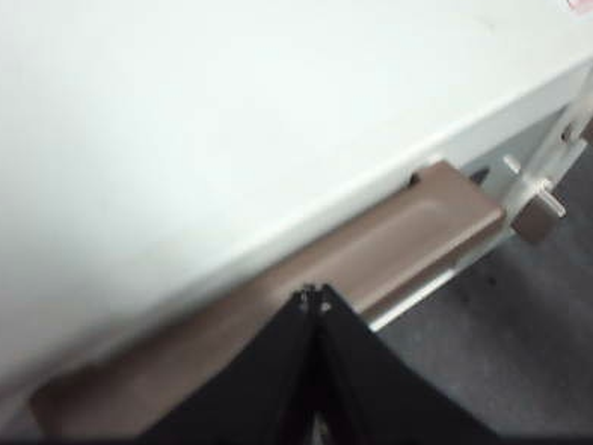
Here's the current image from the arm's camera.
What is the distance that the fingertips are from the brown handle? No need to be exact. Tell me briefly.
The brown handle sits 8 cm from the gripper's fingertips.
